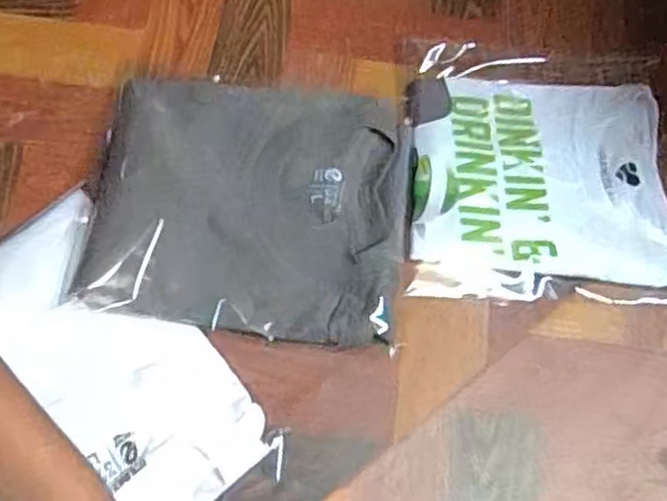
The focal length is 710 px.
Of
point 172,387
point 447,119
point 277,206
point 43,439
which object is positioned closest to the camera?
point 43,439

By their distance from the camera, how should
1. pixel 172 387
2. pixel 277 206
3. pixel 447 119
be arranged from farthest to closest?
pixel 447 119 > pixel 277 206 > pixel 172 387

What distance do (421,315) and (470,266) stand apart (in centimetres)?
6.1

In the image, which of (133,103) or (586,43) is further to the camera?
(586,43)

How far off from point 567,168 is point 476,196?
91 mm

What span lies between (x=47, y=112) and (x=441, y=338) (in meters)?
0.397

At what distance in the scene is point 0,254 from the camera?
53.3 cm

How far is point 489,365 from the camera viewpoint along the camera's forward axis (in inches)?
23.65

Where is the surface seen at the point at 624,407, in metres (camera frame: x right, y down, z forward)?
(0.230, 0.124, 0.606)

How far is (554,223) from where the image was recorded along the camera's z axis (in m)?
0.633

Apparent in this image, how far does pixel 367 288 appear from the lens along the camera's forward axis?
57.5 centimetres

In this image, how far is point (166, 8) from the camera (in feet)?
2.193

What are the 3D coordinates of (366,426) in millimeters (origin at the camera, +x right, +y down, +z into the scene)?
(25, 136, 571)

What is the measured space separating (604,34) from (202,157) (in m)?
0.421

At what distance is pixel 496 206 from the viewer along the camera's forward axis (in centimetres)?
63.0

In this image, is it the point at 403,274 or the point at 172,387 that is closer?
the point at 172,387

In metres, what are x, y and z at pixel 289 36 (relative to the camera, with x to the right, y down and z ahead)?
(-0.042, -0.207, 0.677)

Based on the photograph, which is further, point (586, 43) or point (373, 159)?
point (586, 43)

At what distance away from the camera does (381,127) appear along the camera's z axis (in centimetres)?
64.0

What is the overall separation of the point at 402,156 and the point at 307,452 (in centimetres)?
26.0

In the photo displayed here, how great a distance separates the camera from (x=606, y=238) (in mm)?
634

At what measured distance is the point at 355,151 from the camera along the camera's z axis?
622 millimetres

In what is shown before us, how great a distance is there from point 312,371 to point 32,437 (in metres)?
0.244
